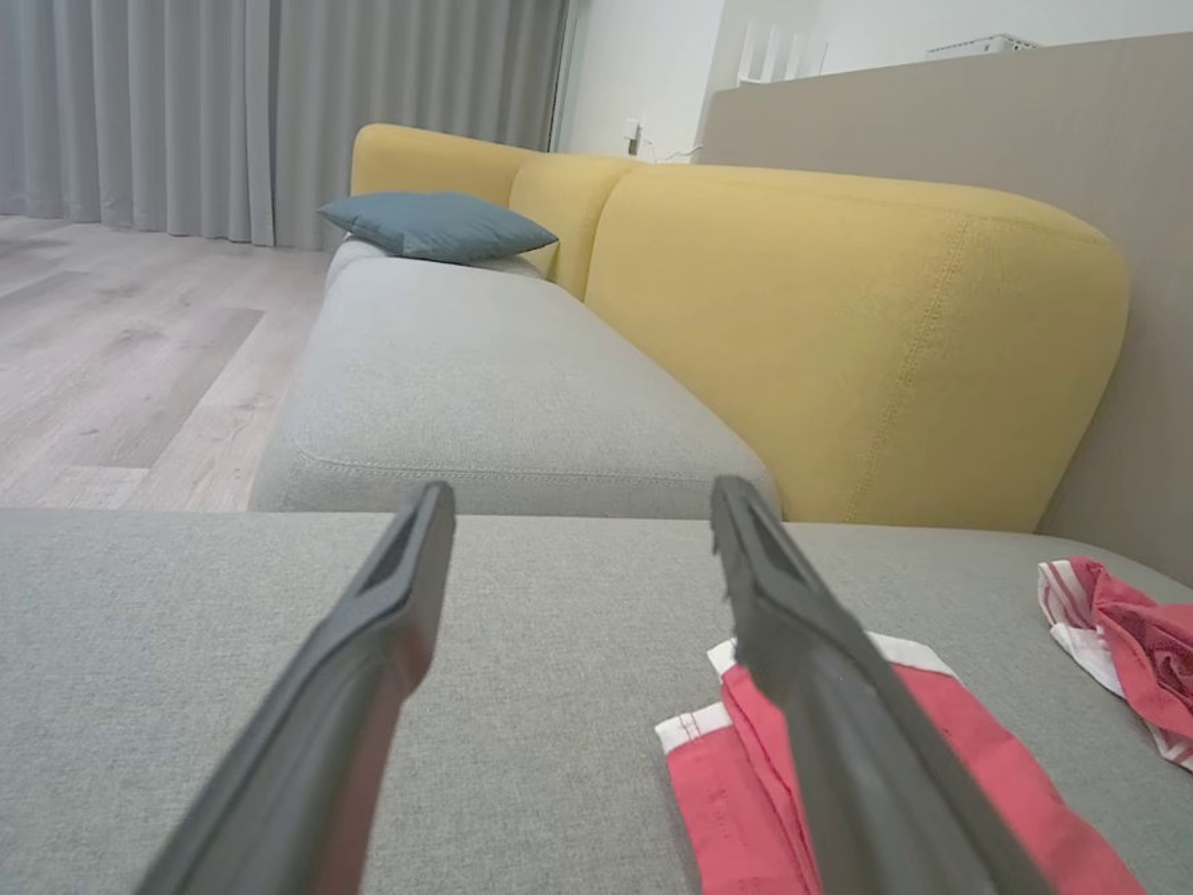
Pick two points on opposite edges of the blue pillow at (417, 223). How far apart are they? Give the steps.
Physical span ~ 65.3 cm
Edges: (320, 211), (557, 241)
Span in the image = sqrt((557 - 320)**2 + (241 - 211)**2) = 239 px
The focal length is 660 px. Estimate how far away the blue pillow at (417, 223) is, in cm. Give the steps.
Depth = focal length * physical span / span in the image = 660 * 65.3 / 239 = 180.3 cm
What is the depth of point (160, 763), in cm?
24.4
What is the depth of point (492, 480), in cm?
63.1
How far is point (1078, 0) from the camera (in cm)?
105.8
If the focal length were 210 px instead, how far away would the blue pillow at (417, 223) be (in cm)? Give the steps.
Depth = focal length * physical span / span in the image = 210 * 65.3 / 239 = 57.4 cm
